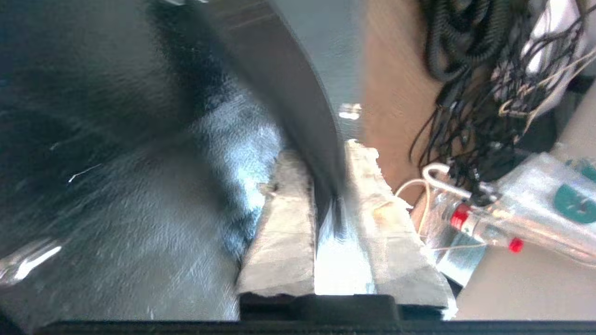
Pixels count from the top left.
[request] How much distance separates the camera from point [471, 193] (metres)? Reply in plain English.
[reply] The depth of point [471, 193] is 0.645 metres.
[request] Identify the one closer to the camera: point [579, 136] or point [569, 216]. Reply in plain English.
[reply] Depth-wise, of point [579, 136] and point [569, 216], the nearer is point [569, 216].
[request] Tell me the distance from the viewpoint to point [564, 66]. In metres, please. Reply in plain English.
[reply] Point [564, 66] has a depth from the camera of 0.689 metres.
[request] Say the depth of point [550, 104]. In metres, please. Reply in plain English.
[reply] Relative to the camera, point [550, 104] sits at a depth of 0.756 metres.
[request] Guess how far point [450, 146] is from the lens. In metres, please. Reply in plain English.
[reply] The camera's distance to point [450, 146] comes out to 0.689 metres.
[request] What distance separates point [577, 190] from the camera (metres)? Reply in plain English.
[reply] The camera sees point [577, 190] at a depth of 0.533 metres.
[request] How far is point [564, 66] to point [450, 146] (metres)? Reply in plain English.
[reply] distance from point [564, 66] to point [450, 146] is roughly 0.334 metres
